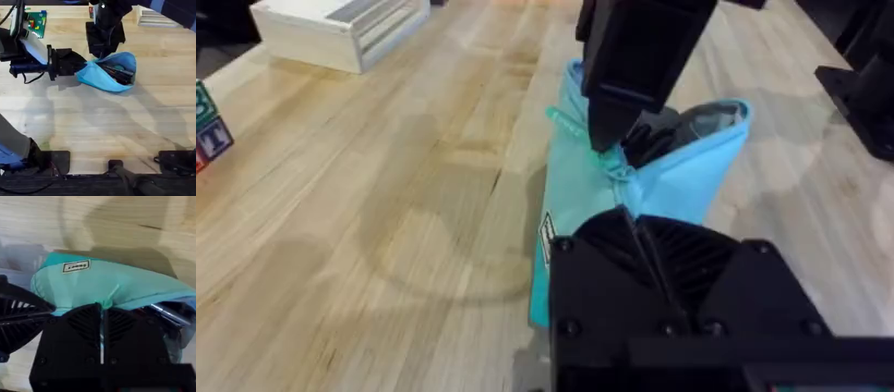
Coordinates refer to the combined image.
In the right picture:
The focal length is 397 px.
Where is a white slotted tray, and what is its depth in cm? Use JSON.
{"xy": [338, 27], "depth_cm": 40.9}
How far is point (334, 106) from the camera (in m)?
0.406
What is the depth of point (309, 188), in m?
0.317
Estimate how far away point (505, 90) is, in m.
0.473
